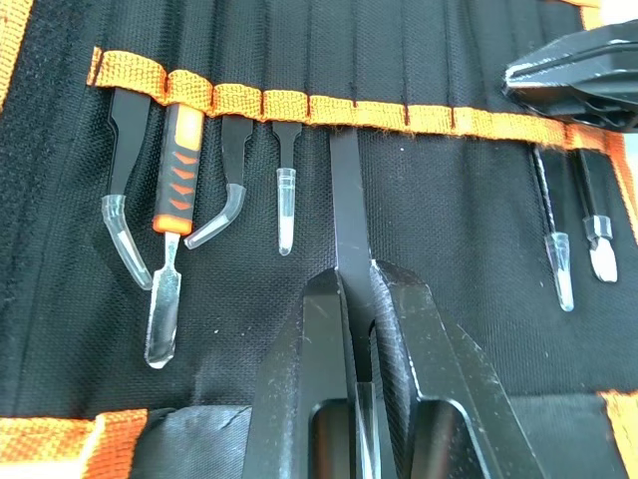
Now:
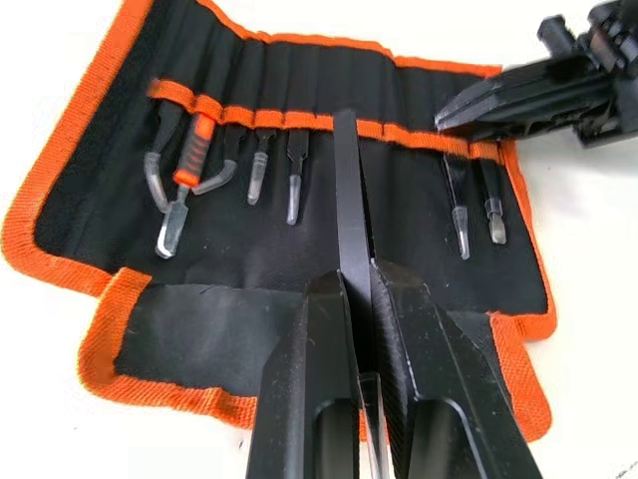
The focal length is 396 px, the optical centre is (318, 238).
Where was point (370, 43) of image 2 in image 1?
out of view
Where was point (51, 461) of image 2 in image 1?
out of view
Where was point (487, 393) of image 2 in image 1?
on the gripper
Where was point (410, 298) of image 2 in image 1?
on the gripper
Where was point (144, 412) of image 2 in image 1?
out of view
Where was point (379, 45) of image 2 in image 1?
out of view
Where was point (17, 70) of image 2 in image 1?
out of view
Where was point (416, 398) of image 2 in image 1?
on the gripper
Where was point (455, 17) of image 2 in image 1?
out of view
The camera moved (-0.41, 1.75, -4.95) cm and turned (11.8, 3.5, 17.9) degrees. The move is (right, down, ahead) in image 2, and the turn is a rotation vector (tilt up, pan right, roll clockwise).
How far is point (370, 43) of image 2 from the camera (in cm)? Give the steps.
In image 1: out of view, so can't triangulate
Depth by eye ≈ 22.6 cm
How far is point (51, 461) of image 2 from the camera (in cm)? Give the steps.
In image 1: out of view, so can't triangulate
Depth by eye ≈ 10.9 cm
